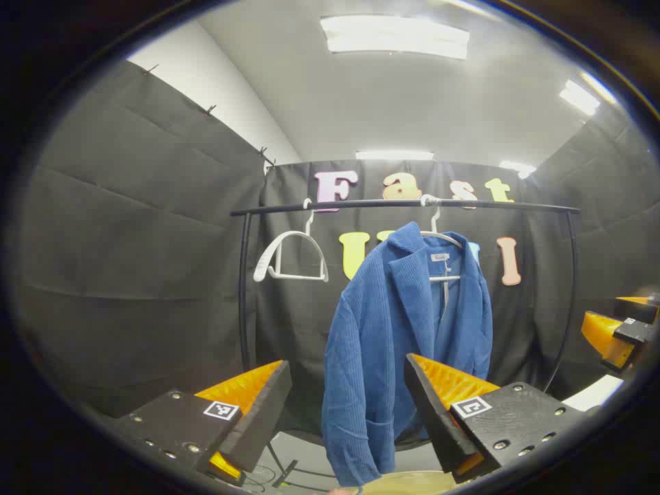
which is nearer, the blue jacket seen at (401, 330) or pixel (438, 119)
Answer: the blue jacket seen at (401, 330)
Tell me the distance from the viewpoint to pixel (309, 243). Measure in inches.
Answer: roughly 47.9 inches
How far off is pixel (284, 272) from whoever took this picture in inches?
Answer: roughly 46.7 inches
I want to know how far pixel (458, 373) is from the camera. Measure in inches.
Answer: roughly 3.6 inches
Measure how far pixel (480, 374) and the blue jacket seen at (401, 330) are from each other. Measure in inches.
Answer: roughly 12.1 inches
